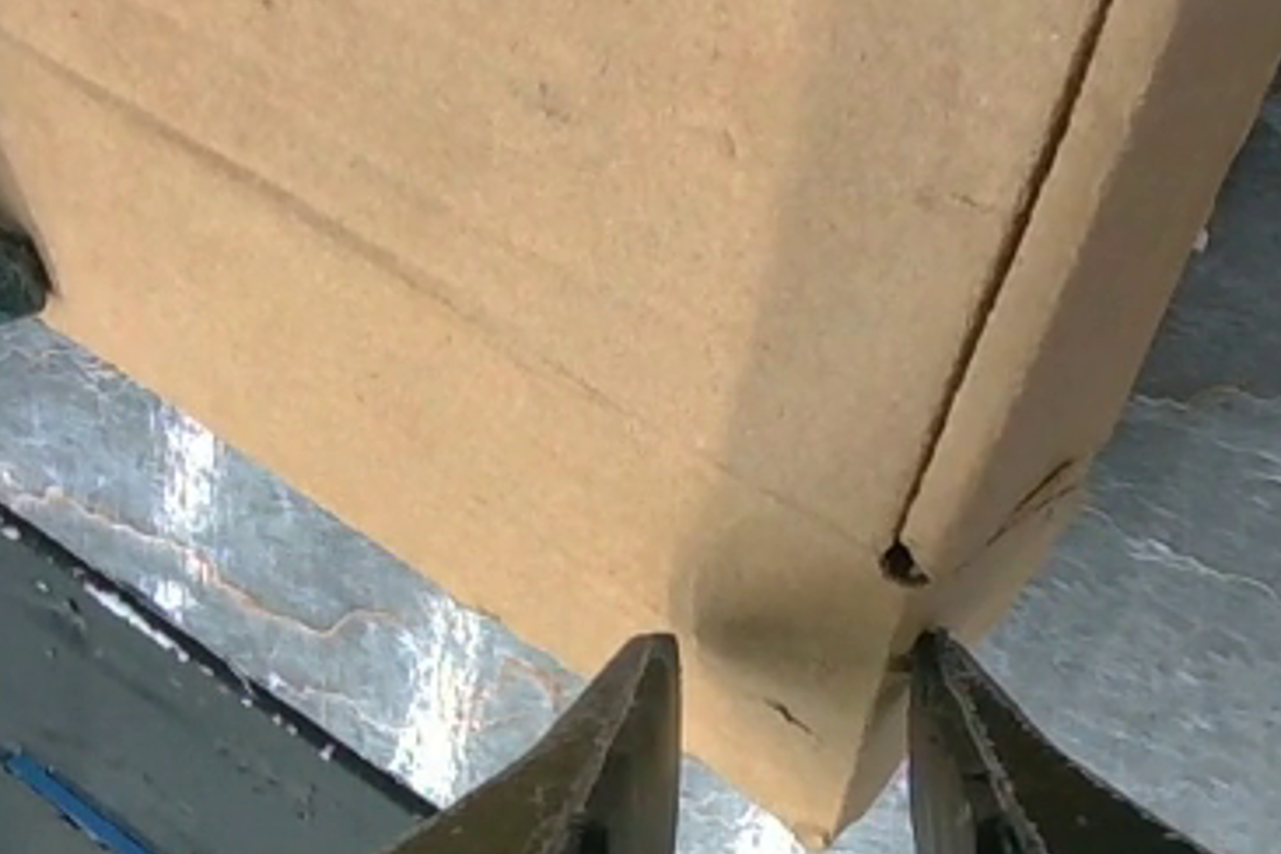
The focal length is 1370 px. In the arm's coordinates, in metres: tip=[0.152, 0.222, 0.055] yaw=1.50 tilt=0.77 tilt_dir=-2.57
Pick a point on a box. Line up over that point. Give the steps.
Box: pixel (649, 120)
Going straight down, the gripper lands at: (788, 673)
Offset right in the image ≈ -0.008 m
Offset up in the image ≈ 0.059 m
Image right, in the arm's axes = (cos(yaw), sin(yaw)) = (cos(1.50), sin(1.50)) = (0.071, 0.997)
Image up, in the arm's axes = (-sin(yaw), cos(yaw)) = (-0.997, 0.071)
Move = offset right · image right + offset up · image up = -0.008 · (0.071, 0.997) + 0.059 · (-0.997, 0.071) = (-0.059, -0.004) m
Target = tip + move = (0.152, 0.222) + (-0.059, -0.004) = (0.093, 0.218) m
Length of the move = √((-0.059)² + (-0.004)²) = 0.059 m
Already lined up (within 0.02 m)? 0.059 ≥ 0.02, so no
